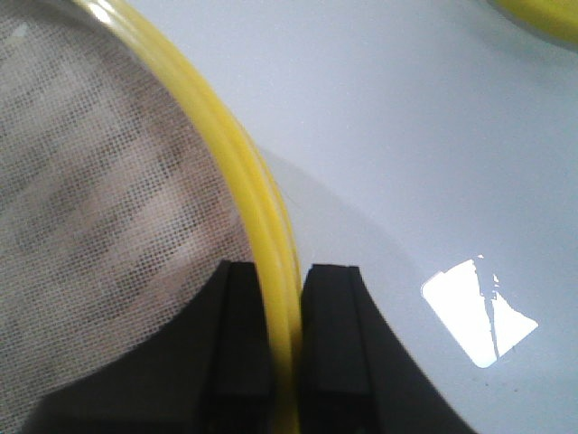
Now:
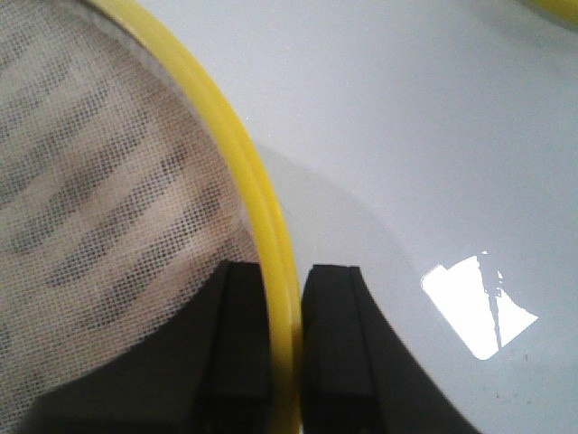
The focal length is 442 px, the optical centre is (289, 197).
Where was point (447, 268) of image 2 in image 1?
[444, 272]
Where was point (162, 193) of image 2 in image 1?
[160, 188]
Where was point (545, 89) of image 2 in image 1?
[532, 98]
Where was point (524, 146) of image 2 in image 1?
[514, 153]
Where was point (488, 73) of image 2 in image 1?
[476, 84]
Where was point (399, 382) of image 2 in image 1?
on the gripper
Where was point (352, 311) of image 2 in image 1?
on the gripper
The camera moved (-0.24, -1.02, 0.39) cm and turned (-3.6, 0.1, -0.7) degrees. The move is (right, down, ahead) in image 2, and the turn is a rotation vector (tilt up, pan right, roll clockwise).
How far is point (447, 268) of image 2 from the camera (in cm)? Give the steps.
In image 1: (444, 272)
Lens distortion: small
Without the rotation = (444, 272) rotated by (3.6, -0.1, 0.7) degrees = (441, 246)
Disparity in y = 246 - 268 = -22 px
Pixels from centre = 246 - 197 = 49 px
Depth = (focal length × move down - pixels from centre × move ahead) / disparity = (442 × (-1.02) - 49 × 0.39) / (-22) = (-450.84 - 19.11) / (-22) = -469.95 / (-22) = 21.4 cm
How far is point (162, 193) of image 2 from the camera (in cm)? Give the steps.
In image 1: (160, 188)
Lens distortion: small
Without the rotation = (160, 188) rotated by (3.6, -0.1, 0.7) degrees = (159, 159)
Disparity in y = 159 - 193 = -34 px
Pixels from centre = 159 - 197 = -38 px
Depth = (focal length × move down - pixels from centre × move ahead) / disparity = (442 × (-1.02) - (-38) × 0.39) / (-34) = (-450.84 - (-14.82)) / (-34) = -436.02 / (-34) = 12.8 cm
